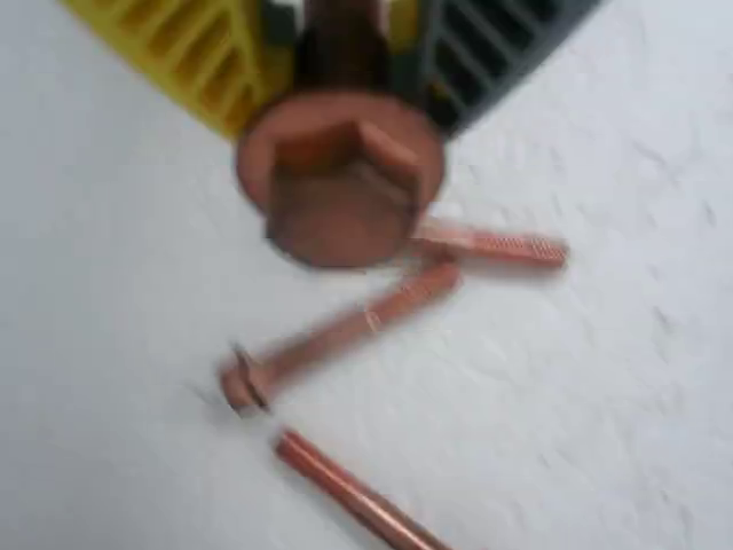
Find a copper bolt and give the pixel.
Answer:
(341, 185)

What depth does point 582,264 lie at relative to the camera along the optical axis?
30.2 centimetres

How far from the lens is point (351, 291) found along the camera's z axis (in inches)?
11.85
